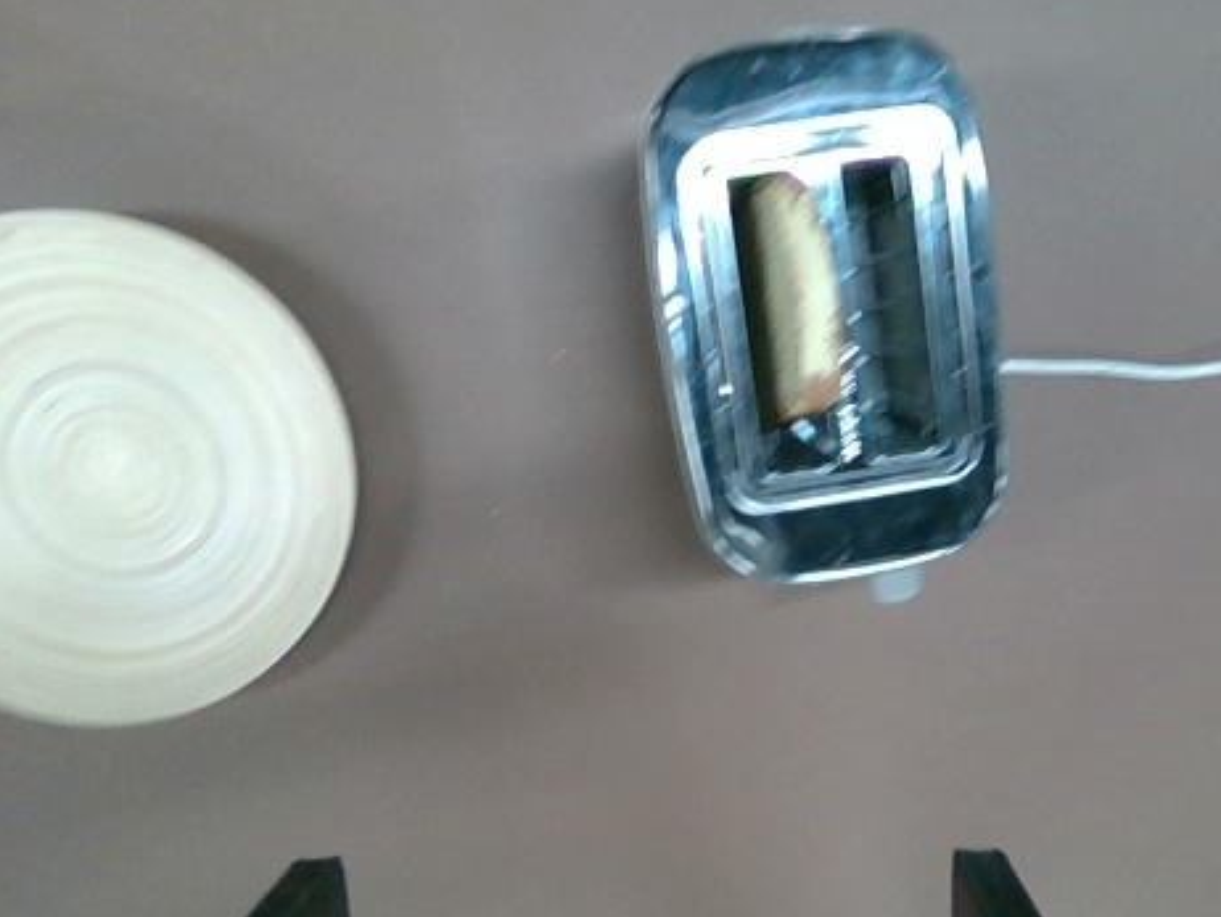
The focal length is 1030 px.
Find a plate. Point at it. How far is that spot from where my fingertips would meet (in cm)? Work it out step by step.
Where the fingertips would meet: at (652, 873), depth ≈ 16.4 cm
Plate: at (112, 455), depth ≈ 62.4 cm
Forward = object depth − fingertip depth = 62.4 − 16.4 = 46.0 cm
Right of the fingertips ≈ -36.2 cm
Down from the fingertips ≈ -8.7 cm
Straight-line distance = √(forward² + right² + down²) = √(46.0² + (-36.2)² + (-8.7)²) = 59.2 cm
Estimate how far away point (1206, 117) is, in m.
0.638
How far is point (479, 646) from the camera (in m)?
0.671
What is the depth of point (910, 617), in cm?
68.7
